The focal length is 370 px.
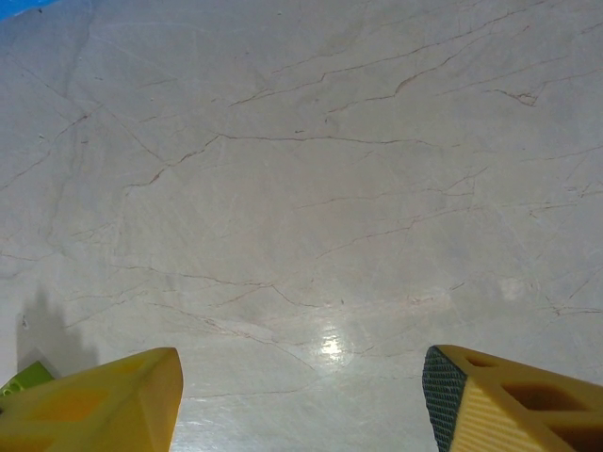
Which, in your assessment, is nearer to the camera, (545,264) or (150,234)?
(545,264)

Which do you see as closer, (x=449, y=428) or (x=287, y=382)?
(x=449, y=428)

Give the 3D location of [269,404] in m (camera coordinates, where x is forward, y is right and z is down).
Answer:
(0.229, -0.017, 0.110)

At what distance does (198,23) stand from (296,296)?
0.150 meters

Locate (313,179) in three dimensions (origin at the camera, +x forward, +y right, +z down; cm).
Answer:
(18.8, 0.8, -2.4)

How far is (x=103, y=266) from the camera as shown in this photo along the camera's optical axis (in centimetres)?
23.3

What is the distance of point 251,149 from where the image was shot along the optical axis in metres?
0.192

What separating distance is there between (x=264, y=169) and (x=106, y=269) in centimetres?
12.4

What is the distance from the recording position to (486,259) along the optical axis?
17.8 centimetres

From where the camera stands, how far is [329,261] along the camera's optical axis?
197mm

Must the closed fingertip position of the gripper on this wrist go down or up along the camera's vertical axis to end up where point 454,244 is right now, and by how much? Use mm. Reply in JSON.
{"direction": "up", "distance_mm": 27}

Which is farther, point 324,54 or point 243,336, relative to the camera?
point 243,336

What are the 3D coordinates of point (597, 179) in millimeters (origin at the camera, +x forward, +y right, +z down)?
(159, 131, -21)

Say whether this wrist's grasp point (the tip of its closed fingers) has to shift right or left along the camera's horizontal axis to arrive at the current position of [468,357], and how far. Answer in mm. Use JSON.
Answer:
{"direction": "right", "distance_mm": 37}

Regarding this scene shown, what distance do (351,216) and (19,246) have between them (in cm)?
22.1

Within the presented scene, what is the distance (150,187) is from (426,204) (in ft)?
0.493

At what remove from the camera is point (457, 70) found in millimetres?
161

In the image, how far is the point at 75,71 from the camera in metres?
0.203

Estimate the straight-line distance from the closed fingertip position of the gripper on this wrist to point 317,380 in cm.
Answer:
13.6

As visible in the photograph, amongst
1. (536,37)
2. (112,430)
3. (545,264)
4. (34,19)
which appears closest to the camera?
(112,430)

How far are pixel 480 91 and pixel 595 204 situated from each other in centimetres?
7.1

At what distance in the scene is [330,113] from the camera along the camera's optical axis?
17.8 centimetres

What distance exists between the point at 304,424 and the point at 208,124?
185mm

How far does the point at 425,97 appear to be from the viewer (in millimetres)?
167

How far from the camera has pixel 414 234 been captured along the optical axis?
0.183 m

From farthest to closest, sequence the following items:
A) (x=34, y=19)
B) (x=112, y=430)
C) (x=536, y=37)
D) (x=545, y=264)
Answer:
(x=34, y=19)
(x=545, y=264)
(x=536, y=37)
(x=112, y=430)

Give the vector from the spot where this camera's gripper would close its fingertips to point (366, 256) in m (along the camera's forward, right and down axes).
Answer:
(0.099, 0.035, -0.020)
